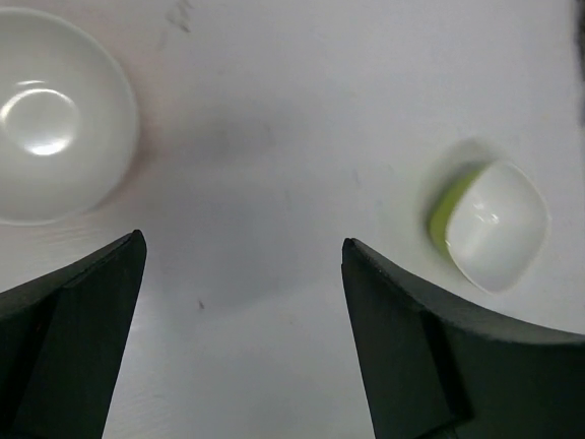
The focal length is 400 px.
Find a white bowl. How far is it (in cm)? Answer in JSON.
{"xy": [38, 113], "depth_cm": 26.0}
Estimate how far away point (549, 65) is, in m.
0.391
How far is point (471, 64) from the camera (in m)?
0.362
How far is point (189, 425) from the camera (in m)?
0.315
